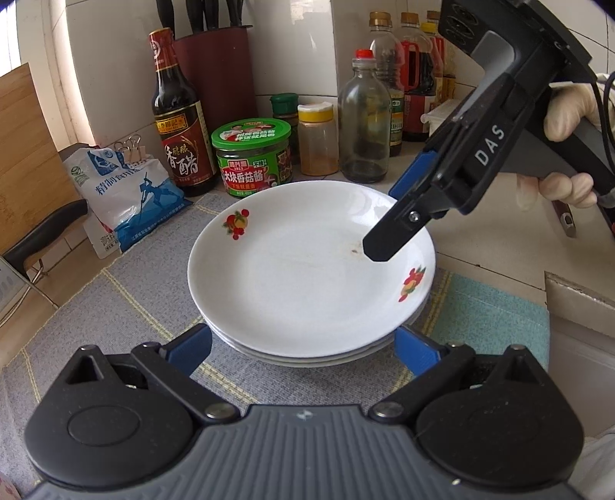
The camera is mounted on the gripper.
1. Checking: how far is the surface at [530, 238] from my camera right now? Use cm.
Its depth is about 26.1 cm.
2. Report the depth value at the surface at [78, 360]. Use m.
Its depth is about 0.069 m.
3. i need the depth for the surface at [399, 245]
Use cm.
The camera is 14.5 cm from the surface at [399, 245].
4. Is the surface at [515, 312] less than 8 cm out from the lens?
no
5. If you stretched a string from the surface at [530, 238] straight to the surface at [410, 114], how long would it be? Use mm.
I'd say 308 mm.
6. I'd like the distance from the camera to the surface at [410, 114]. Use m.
I'd say 0.444 m.
